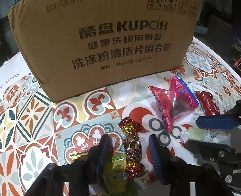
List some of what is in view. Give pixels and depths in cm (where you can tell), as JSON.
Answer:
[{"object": "green snack pack", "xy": [117, 175], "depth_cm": 8.9}, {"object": "brown cardboard box", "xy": [104, 39], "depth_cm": 10.8}, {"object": "red-and-gold foil candy", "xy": [132, 147], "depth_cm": 10.0}, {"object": "tablecloth", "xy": [18, 123]}]

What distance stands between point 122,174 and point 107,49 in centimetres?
12.9

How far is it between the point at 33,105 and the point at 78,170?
16.1 centimetres

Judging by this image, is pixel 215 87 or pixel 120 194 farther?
pixel 215 87

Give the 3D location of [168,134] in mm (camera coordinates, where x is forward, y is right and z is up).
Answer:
(123, 57, -43)

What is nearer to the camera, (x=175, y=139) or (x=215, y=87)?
(x=175, y=139)

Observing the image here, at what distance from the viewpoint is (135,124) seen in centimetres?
12.2

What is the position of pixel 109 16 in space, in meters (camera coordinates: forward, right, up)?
(0.089, -0.012, 0.078)

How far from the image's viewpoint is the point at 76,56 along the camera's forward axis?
11.2 cm

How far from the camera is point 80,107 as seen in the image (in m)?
0.152

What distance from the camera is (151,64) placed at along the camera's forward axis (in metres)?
0.163

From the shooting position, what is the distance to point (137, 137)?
0.107 m

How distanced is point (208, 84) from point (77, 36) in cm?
22.7

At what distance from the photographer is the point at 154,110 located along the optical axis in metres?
0.144

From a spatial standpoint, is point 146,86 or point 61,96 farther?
point 146,86

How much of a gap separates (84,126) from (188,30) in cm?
19.5

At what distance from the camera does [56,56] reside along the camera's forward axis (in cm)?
10.1

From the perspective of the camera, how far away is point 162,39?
129mm
